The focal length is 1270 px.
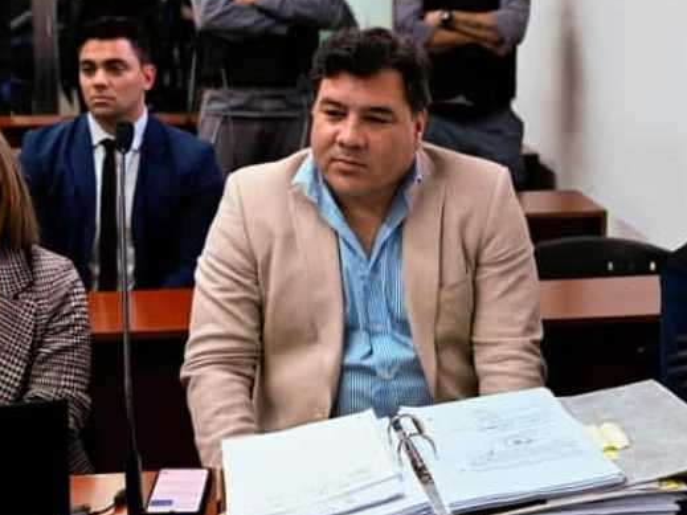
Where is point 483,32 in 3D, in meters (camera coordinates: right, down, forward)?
(0.52, -0.84, 4.67)

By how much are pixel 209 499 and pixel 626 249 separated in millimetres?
1798

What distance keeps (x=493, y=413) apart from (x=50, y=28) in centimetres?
632

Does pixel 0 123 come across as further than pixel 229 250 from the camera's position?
Yes

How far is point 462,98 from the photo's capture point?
4.77 meters

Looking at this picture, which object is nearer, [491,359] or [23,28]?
[491,359]

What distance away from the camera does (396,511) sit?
1548 millimetres

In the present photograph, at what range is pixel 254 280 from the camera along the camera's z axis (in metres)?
2.23

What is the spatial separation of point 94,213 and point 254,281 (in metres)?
1.12

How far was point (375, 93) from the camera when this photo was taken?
2.16 m

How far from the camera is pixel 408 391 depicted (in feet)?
7.29

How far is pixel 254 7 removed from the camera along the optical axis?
448cm

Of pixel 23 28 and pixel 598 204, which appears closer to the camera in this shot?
pixel 598 204

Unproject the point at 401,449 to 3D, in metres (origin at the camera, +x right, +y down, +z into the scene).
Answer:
(0.08, 0.26, 1.70)

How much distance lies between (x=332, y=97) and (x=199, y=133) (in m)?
2.65

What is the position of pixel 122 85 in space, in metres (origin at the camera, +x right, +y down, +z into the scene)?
(-0.58, -0.45, 3.31)

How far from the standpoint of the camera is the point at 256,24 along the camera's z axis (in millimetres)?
4483

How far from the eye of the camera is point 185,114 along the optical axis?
21.9 ft

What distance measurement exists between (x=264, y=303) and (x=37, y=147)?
129cm

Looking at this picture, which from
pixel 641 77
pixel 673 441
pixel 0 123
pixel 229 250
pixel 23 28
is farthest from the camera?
pixel 23 28

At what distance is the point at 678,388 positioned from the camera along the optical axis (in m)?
2.10

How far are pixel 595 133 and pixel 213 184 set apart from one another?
2.01 metres

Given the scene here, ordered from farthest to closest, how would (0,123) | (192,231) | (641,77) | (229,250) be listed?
1. (0,123)
2. (641,77)
3. (192,231)
4. (229,250)
